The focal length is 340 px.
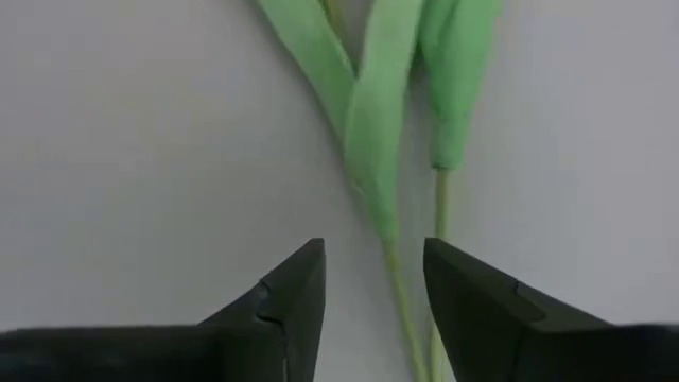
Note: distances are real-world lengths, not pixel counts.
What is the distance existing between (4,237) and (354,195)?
0.102 m

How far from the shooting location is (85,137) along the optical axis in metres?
0.097

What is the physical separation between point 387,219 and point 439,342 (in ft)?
0.192

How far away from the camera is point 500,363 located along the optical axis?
64 millimetres

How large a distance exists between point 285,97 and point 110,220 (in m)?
0.064

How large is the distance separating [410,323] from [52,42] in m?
0.142

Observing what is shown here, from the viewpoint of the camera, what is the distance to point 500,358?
0.064 meters

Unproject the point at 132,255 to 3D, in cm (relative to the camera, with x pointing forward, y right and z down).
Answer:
(10.4, -6.4, 1.9)

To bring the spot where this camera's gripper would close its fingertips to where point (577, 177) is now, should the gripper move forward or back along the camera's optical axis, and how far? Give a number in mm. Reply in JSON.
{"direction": "forward", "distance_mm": 25}

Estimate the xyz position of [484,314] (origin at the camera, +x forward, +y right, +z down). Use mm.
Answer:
(70, 29, 25)

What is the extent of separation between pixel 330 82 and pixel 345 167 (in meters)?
0.027

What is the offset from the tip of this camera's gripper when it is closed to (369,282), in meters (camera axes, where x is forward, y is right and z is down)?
(0.013, -0.001, 0.014)

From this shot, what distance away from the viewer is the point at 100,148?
0.321 ft

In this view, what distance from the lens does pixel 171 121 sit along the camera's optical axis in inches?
3.97

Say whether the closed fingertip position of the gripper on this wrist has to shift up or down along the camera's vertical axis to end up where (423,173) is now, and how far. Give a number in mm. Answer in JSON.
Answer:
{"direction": "up", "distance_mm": 25}

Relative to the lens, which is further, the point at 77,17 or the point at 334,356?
the point at 334,356

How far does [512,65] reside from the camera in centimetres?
12.1

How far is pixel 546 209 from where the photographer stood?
133mm

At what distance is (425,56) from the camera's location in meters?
0.110

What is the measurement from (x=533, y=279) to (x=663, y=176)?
0.072 m

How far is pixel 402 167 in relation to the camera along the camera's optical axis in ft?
0.389

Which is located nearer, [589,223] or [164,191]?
[164,191]

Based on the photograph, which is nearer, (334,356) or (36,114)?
(36,114)

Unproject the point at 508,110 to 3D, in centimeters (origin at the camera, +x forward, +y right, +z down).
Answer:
(12.4, 6.1, -3.0)

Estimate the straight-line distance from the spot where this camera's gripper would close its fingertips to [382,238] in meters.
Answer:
0.011
